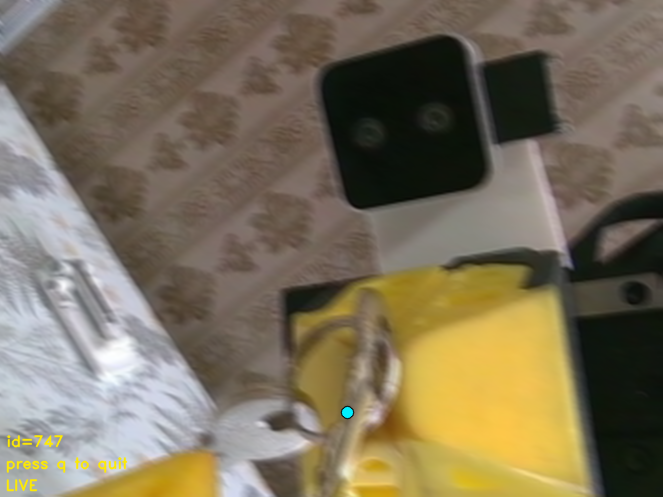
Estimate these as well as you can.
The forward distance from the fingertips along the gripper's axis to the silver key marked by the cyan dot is 0.7 inches.
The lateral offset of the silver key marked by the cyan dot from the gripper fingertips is 0.2 inches to the right.
